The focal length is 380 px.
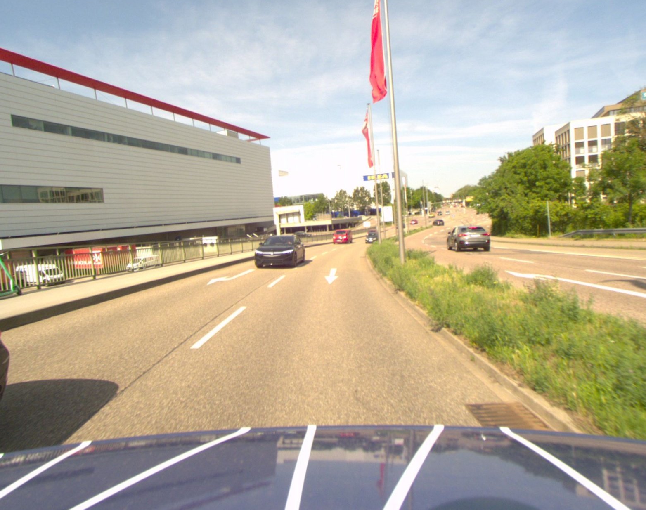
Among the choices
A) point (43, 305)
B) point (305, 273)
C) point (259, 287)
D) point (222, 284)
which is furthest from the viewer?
point (305, 273)

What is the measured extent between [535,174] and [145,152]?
6552 centimetres

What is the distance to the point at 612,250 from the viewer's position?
20533 mm

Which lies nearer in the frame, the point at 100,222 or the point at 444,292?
the point at 444,292

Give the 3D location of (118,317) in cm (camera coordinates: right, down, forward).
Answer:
(-452, 138, 821)

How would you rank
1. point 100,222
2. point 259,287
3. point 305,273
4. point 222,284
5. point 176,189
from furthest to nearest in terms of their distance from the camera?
point 176,189, point 100,222, point 305,273, point 222,284, point 259,287

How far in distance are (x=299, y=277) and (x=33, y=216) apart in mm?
53317

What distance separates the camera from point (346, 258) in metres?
25.7

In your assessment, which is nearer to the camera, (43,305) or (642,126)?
(43,305)

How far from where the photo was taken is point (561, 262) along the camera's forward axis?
15.8 metres

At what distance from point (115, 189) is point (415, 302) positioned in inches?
2645

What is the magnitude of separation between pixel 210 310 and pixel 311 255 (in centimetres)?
1880

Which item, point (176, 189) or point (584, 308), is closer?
point (584, 308)

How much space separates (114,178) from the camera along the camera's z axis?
205 feet

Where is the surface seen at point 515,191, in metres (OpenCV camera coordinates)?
(24.42, -8.20, 48.44)

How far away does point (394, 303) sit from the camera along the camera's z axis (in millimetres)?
9488

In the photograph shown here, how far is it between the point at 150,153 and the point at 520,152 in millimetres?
63813

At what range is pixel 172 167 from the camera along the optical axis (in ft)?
248

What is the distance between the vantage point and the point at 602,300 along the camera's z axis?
299 inches

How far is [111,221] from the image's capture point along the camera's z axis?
202 feet

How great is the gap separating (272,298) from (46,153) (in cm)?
5885

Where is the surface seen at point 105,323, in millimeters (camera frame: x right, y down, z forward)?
(-4358, 1354, 7447)

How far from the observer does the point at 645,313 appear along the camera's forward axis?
20.8 ft
